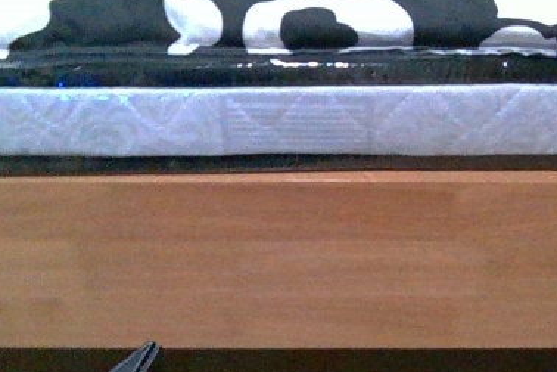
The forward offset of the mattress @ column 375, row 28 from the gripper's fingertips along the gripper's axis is 385 mm.
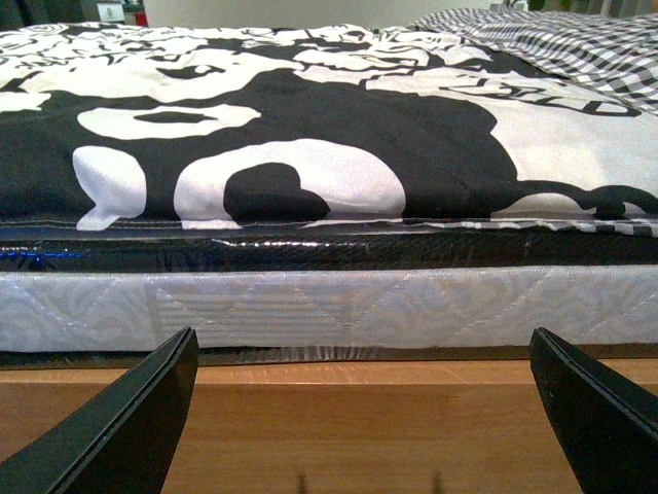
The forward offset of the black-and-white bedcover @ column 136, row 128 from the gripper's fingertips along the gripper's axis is 176 mm.
